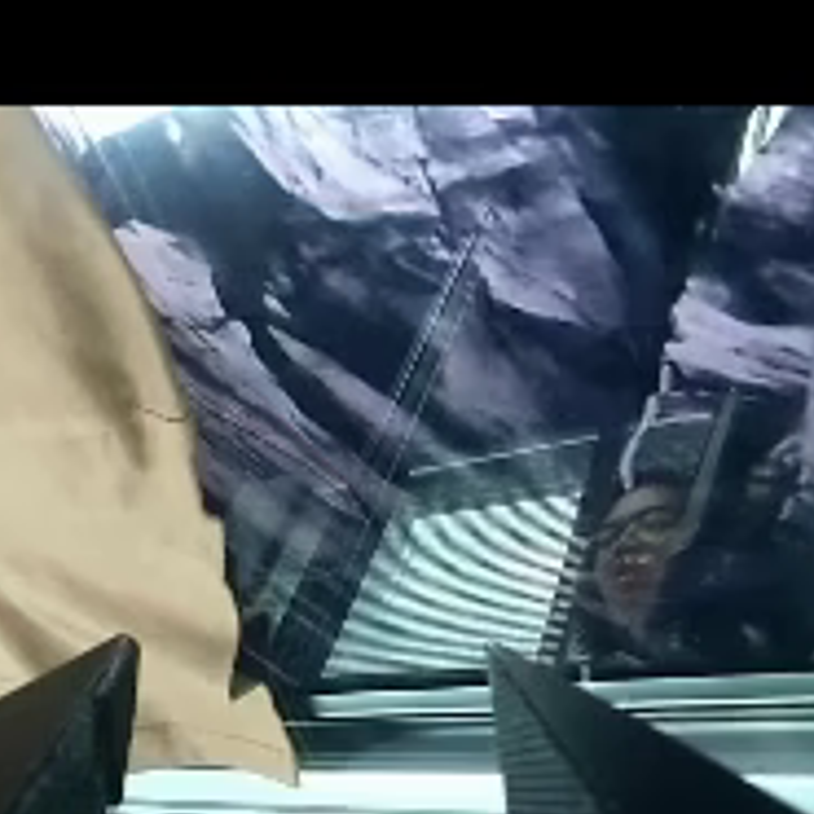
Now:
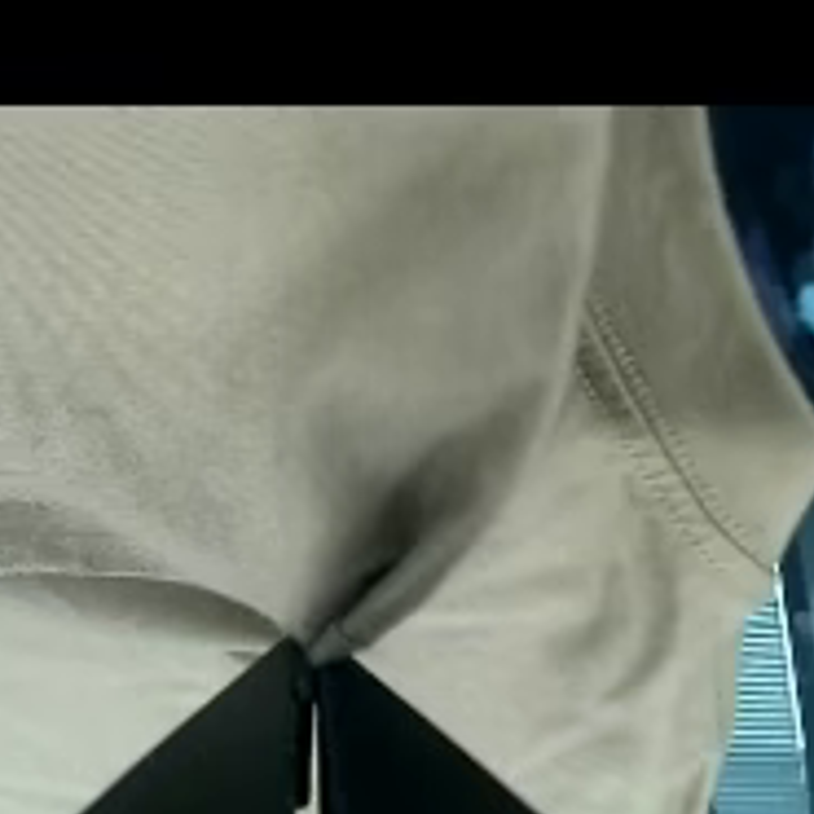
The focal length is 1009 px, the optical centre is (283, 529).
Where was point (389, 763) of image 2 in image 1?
on the gripper
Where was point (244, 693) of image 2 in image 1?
on the gripper
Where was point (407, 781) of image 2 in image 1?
on the gripper
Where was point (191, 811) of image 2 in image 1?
on the gripper
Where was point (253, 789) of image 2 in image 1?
on the gripper
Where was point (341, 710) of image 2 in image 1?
on the gripper
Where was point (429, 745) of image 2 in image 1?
on the gripper
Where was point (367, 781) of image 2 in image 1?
on the gripper
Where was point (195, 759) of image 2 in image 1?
on the gripper
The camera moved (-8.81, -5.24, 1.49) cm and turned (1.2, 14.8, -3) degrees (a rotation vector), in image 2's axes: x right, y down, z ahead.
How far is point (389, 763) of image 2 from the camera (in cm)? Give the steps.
In image 1: it moves with the camera, so can't triangulate
Estimated depth ≈ 13.7 cm
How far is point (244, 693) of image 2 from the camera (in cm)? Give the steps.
In image 1: it moves with the camera, so can't triangulate
Estimated depth ≈ 16.2 cm
